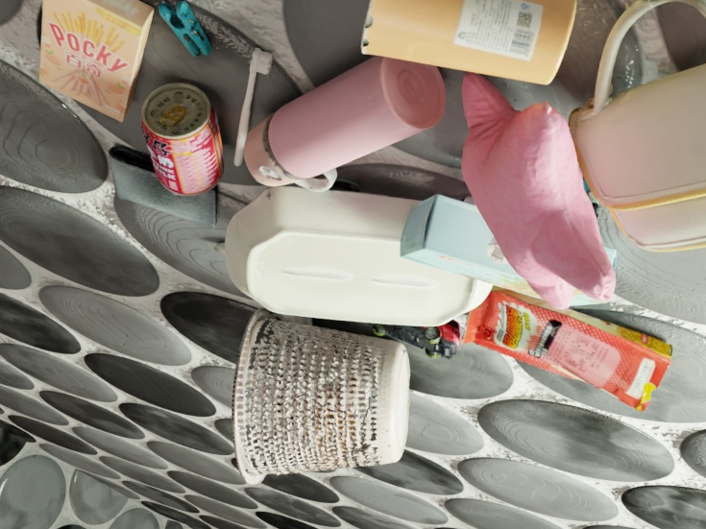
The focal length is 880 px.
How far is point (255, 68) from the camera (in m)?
0.77
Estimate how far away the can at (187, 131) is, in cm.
80.1
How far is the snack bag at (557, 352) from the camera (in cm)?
92.5
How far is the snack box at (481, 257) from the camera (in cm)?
76.8
